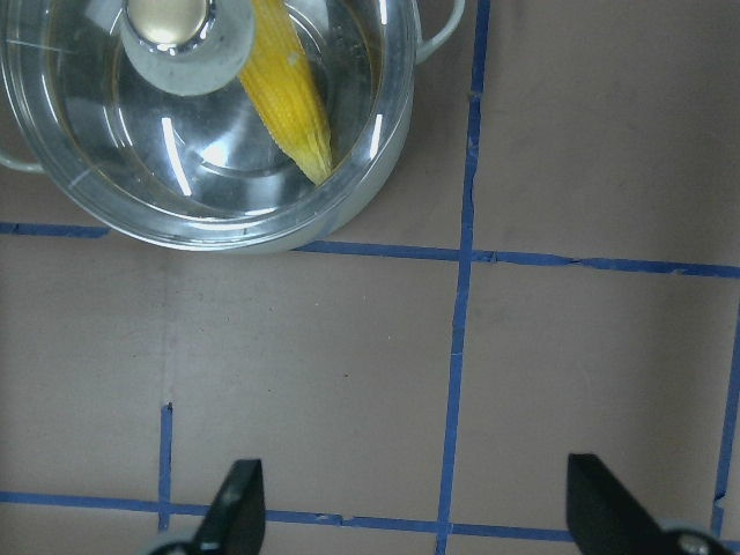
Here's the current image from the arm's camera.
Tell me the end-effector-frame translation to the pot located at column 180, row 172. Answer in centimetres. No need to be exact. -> left 15 cm, then up 11 cm, then forward 25 cm
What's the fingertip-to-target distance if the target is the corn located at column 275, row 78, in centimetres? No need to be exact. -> 27 cm
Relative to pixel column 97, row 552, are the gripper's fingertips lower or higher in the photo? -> higher
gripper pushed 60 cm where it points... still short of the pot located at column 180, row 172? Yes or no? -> no
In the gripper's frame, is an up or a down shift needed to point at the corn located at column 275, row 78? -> up
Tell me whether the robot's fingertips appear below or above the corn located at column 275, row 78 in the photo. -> below
